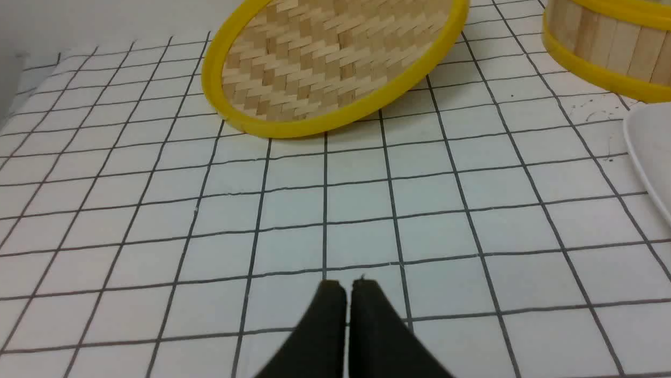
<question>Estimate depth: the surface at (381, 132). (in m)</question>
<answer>About 0.387 meters</answer>
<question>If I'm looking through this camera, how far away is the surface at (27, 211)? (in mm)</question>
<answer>About 359 millimeters</answer>
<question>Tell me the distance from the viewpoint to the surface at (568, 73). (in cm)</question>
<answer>About 41.7 centimeters</answer>
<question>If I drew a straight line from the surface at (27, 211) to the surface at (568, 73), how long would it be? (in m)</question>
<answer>About 0.445 meters</answer>
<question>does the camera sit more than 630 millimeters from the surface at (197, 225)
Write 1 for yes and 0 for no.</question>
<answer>0</answer>
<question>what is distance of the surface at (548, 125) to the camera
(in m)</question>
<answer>About 0.368 meters</answer>
